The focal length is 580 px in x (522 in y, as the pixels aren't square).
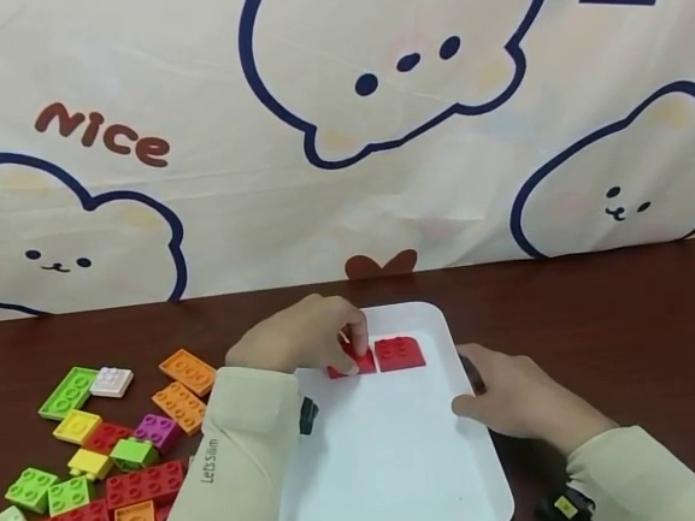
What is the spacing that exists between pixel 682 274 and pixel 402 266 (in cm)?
32.6

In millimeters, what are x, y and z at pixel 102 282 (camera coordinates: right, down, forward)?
(-268, 28, 632)

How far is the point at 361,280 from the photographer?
69.6cm

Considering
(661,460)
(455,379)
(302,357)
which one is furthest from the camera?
(455,379)

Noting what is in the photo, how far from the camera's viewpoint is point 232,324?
0.651m

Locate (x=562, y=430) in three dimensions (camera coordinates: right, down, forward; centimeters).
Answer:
(15.5, 13.5, 40.1)

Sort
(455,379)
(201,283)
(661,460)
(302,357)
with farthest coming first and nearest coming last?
(201,283), (455,379), (302,357), (661,460)

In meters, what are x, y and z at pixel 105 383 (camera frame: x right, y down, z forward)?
(-0.239, 0.134, 0.557)

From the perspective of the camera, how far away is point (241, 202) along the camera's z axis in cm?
58.5

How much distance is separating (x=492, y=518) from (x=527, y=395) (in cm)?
11.4

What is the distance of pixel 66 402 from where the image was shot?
54.7 centimetres

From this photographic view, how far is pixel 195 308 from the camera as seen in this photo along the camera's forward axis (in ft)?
2.218

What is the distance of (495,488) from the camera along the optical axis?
43.5 cm

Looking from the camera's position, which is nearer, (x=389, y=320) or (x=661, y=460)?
(x=661, y=460)

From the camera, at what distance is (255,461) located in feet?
1.270

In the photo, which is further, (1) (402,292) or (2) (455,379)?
(1) (402,292)

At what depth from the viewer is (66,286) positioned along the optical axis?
0.628 meters

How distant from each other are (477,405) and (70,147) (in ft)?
1.383

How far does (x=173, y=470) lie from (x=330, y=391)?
163 millimetres

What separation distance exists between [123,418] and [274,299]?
231mm

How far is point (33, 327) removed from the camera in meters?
0.660

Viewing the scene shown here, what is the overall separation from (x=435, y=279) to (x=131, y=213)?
0.352 meters
